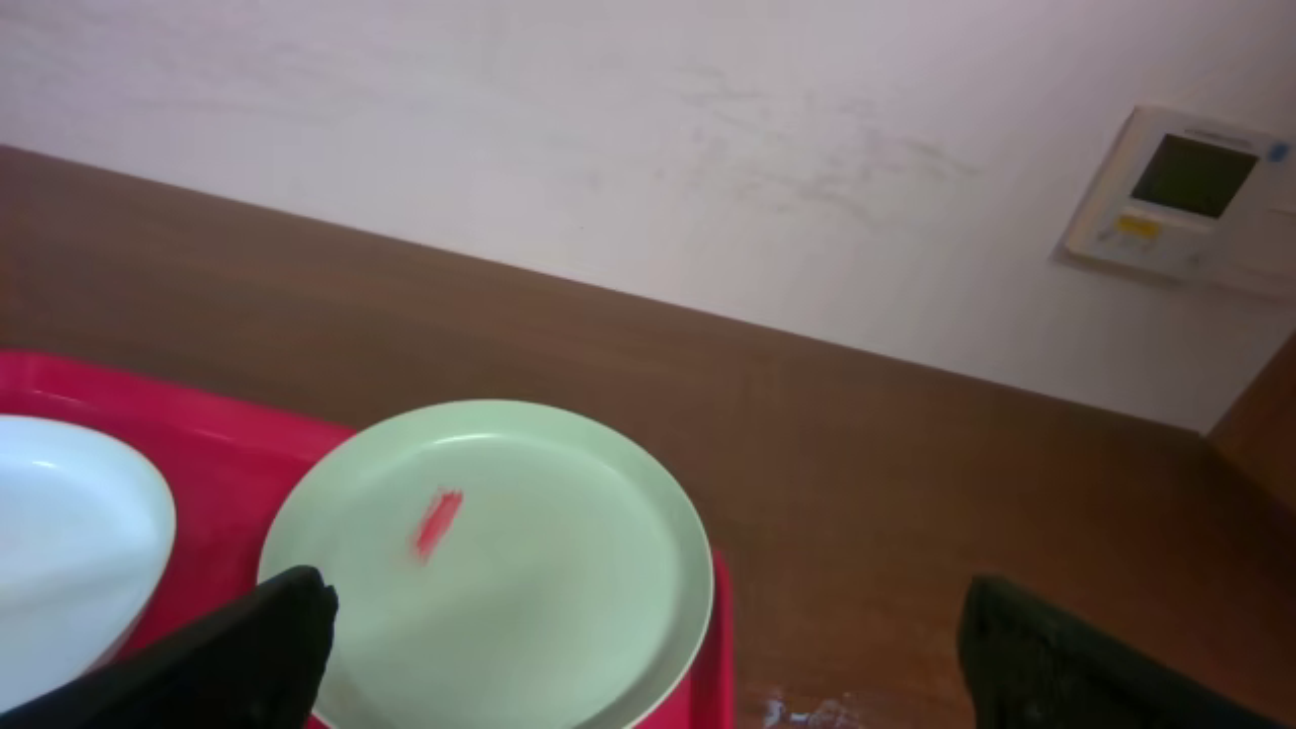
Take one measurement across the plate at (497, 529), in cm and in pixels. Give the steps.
Real span: about 18.7 cm
Opposite edges: (262, 564), (709, 564)
Span in pixels = 709 - 262 = 447 px
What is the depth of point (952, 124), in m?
0.540
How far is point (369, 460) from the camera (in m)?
0.313
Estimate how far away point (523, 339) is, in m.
0.510
